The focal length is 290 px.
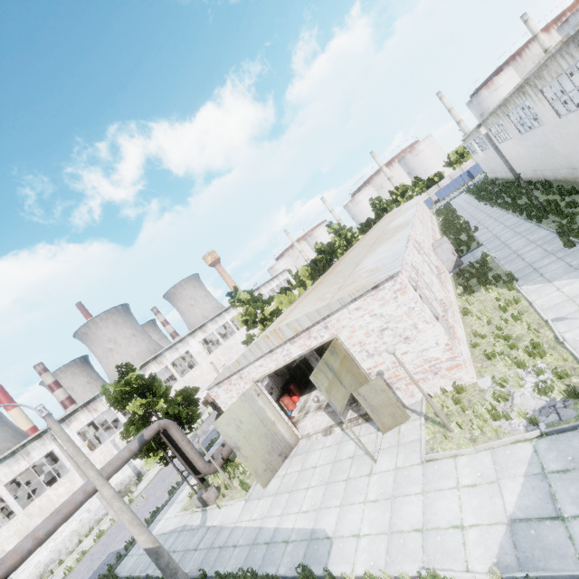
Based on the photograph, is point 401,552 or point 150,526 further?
point 150,526

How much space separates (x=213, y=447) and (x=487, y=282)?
23211mm

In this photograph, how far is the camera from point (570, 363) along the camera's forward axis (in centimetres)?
864

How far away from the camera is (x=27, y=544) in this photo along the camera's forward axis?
10625 millimetres

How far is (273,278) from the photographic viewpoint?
2662 inches

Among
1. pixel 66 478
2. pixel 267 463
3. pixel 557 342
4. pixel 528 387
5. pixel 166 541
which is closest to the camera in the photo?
pixel 528 387

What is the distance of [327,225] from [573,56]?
1955 inches

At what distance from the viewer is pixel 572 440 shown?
22.5 feet

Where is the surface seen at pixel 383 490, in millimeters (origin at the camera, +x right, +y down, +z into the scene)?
(2956, 6356, 9141)

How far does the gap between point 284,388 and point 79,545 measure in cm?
2323

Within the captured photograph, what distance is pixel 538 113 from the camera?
19.0 metres

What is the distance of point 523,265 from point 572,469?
1245 centimetres

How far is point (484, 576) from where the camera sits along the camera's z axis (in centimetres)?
567

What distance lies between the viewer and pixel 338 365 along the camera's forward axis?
1148 centimetres

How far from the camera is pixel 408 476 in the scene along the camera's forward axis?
8.98 m

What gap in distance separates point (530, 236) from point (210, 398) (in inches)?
1167

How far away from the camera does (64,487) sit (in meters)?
25.9

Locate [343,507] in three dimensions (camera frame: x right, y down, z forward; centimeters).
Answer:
(178, 724, 959)

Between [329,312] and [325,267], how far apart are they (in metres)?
35.2

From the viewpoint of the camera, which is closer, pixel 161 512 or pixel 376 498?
pixel 376 498

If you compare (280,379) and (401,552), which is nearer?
(401,552)

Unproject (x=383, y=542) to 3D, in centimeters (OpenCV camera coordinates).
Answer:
(250, 675, 773)

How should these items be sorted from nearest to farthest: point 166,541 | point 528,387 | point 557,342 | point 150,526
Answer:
point 528,387
point 557,342
point 166,541
point 150,526
